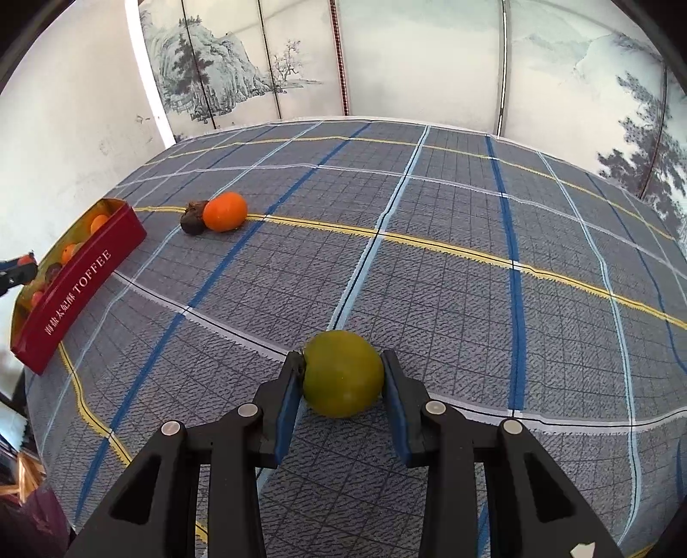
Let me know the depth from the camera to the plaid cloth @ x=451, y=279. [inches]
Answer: About 6.2 inches.
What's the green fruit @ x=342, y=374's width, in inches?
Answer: About 1.3 inches.
